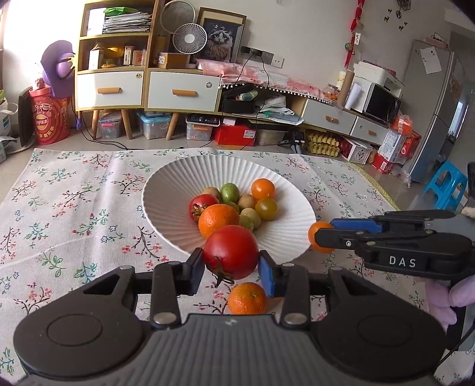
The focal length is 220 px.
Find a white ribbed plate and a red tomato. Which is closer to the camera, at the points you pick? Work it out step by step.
White ribbed plate: pixel (166, 184), depth ~ 27.1 cm
Red tomato: pixel (231, 256), depth ~ 13.1 cm
Compare the depths: 13.1 < 27.1
Closer: red tomato
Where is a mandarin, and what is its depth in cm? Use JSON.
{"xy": [247, 298], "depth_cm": 18.1}
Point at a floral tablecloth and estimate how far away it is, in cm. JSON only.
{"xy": [74, 214], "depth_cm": 23.4}
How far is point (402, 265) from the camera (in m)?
0.11
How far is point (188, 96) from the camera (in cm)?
102.4
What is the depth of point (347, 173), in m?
0.50
